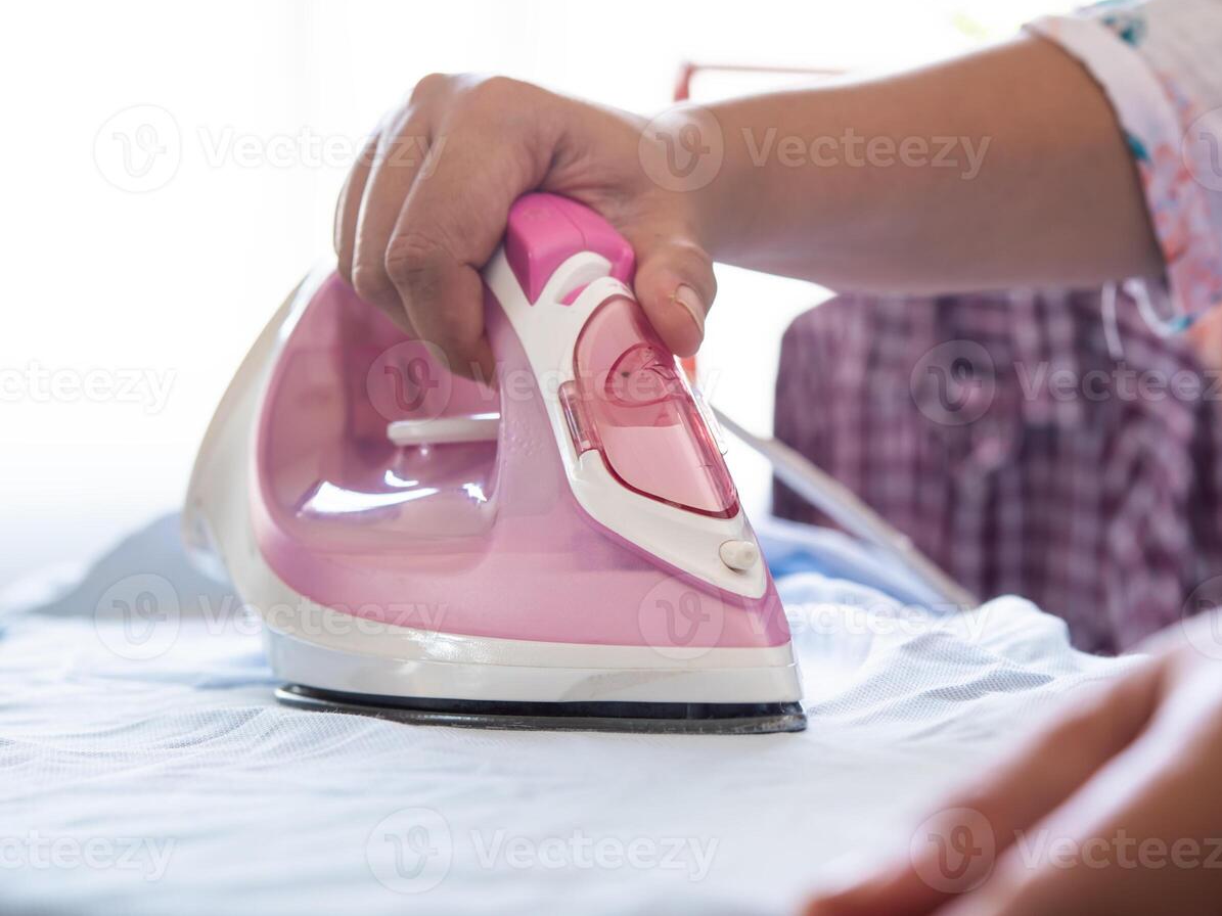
The depth of the metal soleplate edge is 688 millimeters.
The pink iron handle grip has a depth from the camera of 728 millimeters.
The span of the pink iron handle grip from edge to edge is 43 millimeters.
The segment joining the pink iron handle grip at (560, 240) and the metal soleplate edge at (555, 713) has a length of 179 millimeters.
